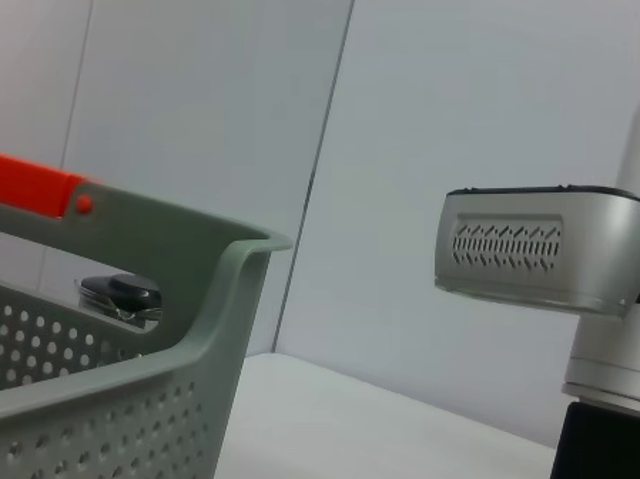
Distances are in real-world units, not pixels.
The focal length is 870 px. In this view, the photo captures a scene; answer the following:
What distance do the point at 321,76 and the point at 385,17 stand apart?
0.090 metres

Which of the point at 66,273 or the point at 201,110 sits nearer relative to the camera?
the point at 66,273

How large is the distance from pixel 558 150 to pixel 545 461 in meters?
0.291

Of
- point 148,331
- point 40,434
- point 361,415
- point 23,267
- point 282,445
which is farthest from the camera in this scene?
point 361,415

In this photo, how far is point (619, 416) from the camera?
38.9 centimetres

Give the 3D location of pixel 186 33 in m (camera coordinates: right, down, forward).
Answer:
(-0.104, -0.161, 0.674)

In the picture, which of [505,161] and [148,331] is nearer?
[148,331]

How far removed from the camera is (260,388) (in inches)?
31.85

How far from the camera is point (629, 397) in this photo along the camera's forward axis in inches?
15.18

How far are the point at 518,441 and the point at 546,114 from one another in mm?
313

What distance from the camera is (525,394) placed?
864 mm

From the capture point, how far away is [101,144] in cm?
61.8

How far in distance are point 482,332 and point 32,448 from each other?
695 mm

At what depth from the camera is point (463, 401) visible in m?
0.883

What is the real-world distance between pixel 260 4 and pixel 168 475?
0.538 m

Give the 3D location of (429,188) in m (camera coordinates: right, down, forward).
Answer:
(0.112, -0.052, 0.891)

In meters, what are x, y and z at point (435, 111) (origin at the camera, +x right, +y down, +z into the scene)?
(0.117, -0.129, 0.888)

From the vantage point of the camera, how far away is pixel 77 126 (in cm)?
59.1

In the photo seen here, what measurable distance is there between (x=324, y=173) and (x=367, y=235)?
0.270 ft

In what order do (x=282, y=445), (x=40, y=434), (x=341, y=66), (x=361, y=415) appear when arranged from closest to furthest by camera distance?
(x=40, y=434) < (x=282, y=445) < (x=361, y=415) < (x=341, y=66)

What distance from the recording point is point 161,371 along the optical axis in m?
0.259

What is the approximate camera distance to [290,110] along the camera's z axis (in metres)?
0.853

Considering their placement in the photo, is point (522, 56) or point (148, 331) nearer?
point (148, 331)
